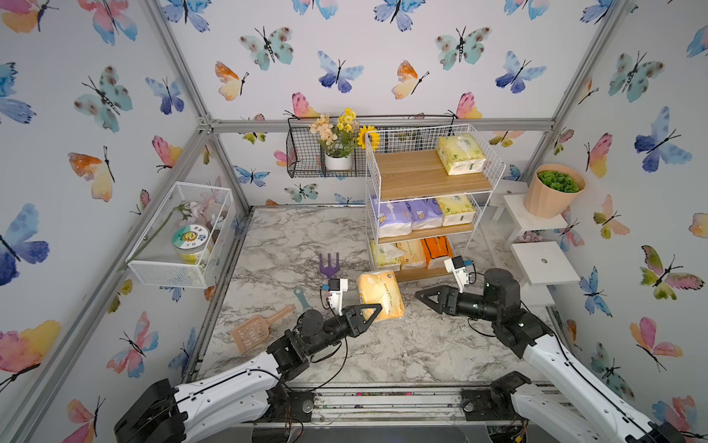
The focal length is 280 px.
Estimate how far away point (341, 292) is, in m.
0.68
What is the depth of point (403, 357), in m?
0.84
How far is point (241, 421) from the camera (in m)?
0.59
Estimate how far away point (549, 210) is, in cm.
84.2
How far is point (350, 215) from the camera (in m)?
1.21
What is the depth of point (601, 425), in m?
0.43
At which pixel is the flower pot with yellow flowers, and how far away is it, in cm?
(336, 138), 86.7 cm
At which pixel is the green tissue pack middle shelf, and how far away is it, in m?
(460, 210), 0.801 m
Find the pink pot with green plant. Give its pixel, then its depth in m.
(552, 187), 0.793 m
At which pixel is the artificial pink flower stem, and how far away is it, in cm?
(191, 212), 76.5 cm
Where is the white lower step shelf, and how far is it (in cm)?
(542, 263), 86.3 cm
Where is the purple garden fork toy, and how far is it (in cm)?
(329, 271), 102.9 cm
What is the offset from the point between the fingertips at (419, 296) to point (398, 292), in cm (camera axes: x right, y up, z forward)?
-5.6, 1.2, -0.7
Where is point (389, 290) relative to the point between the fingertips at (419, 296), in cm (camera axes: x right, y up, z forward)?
-8.0, 1.8, -1.6
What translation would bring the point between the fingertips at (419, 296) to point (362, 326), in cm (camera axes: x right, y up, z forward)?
-14.8, -5.6, -6.7
